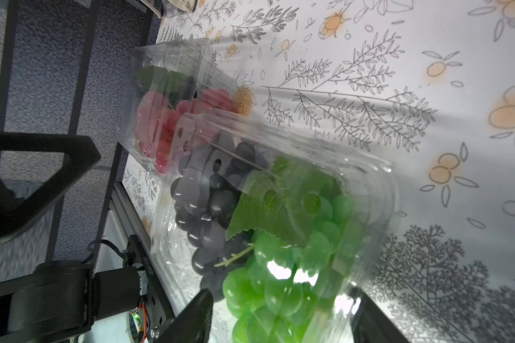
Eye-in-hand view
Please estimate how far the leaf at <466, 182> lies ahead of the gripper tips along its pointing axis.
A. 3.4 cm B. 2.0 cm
A
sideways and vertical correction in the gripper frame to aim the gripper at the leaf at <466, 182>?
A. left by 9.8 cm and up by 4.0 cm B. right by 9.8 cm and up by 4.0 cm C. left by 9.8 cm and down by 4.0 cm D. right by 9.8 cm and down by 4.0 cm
B
